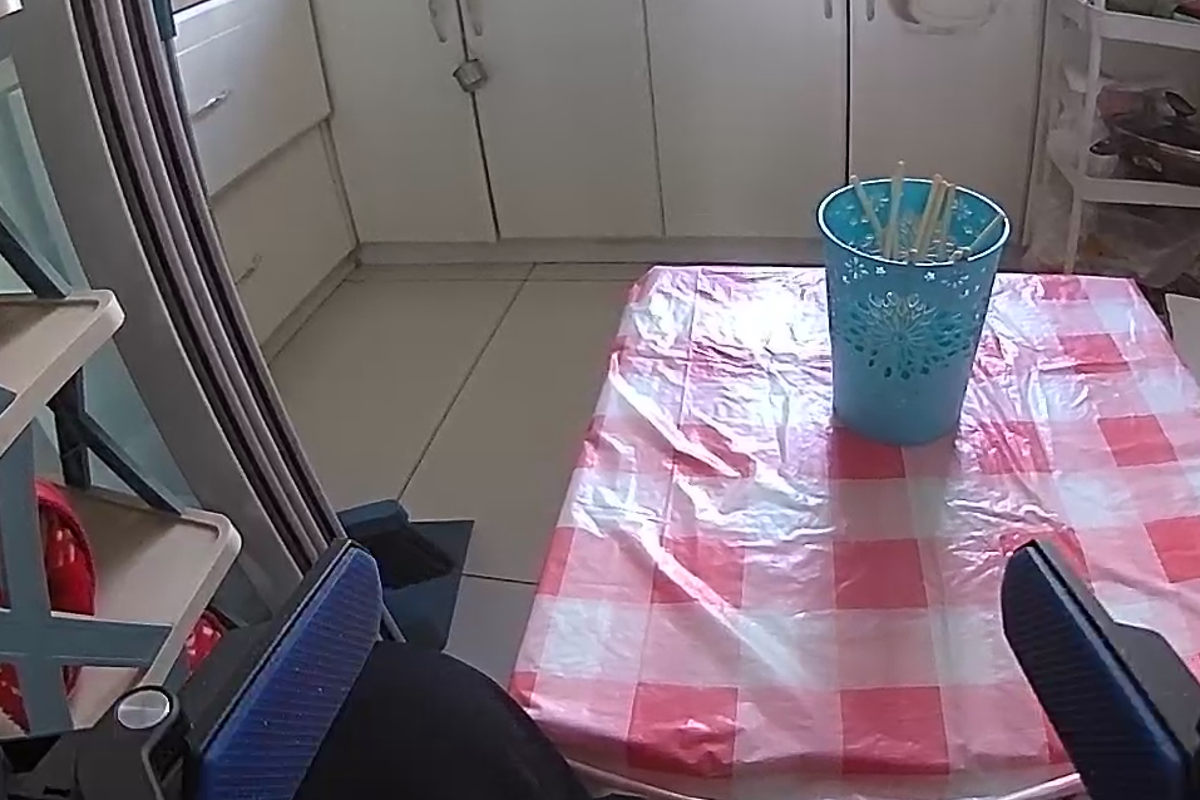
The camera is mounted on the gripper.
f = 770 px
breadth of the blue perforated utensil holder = 11.0 centimeters
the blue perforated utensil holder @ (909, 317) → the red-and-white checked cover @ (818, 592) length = 18.0 centimeters
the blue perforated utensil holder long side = 19.7 centimeters
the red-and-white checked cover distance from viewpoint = 43.9 centimeters
